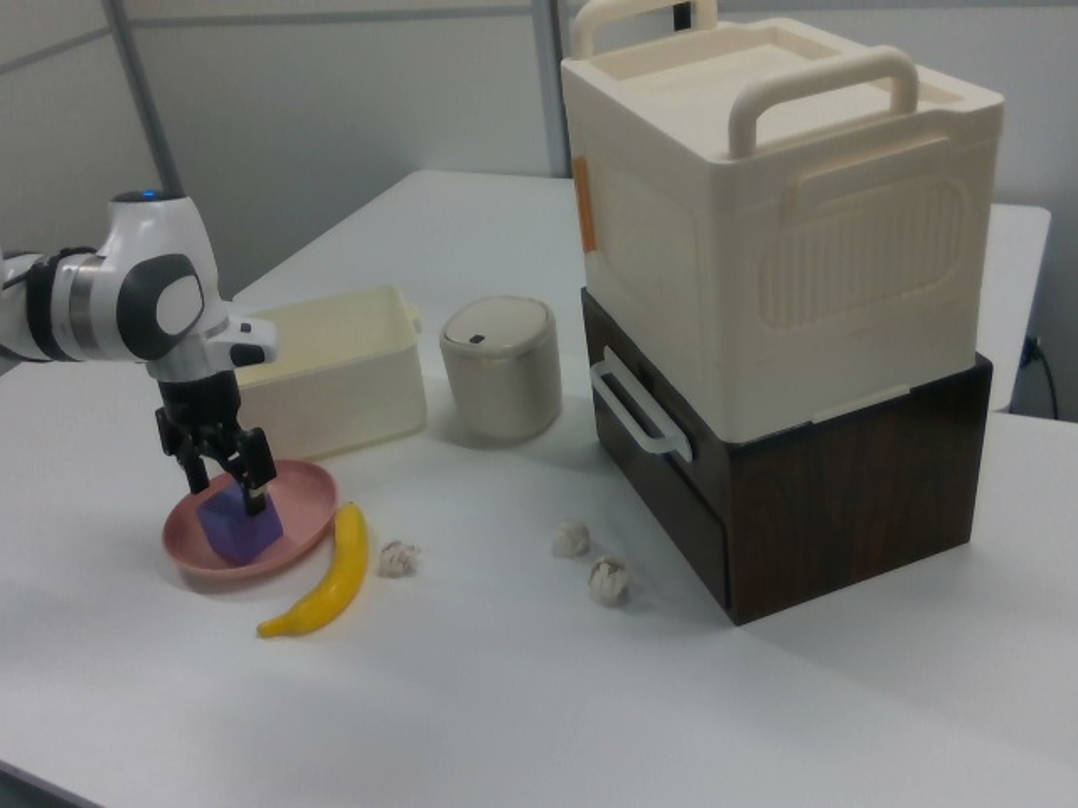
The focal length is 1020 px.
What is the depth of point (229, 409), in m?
1.051
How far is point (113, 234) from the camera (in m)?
0.915
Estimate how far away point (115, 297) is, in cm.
87.1
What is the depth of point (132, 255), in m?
0.897
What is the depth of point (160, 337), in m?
0.901
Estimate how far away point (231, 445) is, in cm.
106.0
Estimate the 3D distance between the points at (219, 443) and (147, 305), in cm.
22.0
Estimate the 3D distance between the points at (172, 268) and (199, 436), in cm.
22.8
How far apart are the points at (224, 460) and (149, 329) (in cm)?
21.4
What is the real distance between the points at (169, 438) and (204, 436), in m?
0.067
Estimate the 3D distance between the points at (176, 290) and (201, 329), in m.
0.092
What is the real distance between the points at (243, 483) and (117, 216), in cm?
30.0
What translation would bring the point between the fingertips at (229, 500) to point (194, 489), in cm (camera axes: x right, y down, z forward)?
-4.3, -1.2, 1.2
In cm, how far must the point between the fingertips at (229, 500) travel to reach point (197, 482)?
4.6
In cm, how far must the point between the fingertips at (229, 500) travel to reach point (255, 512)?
4.9
